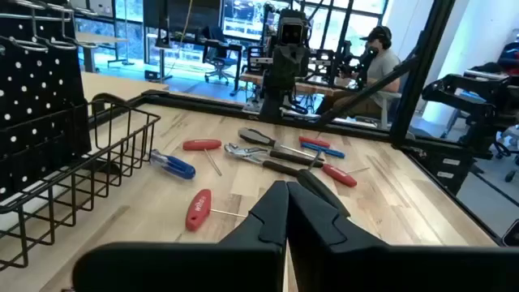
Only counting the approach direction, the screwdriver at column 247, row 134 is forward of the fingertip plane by 15.9 inches.
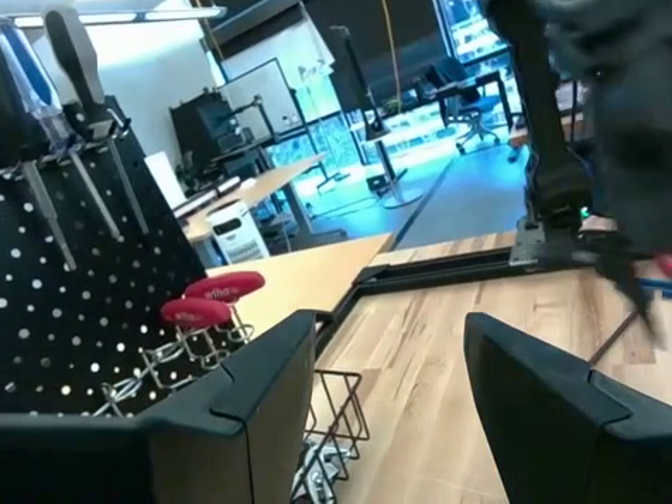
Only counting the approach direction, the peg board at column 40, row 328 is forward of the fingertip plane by 7.6 inches.
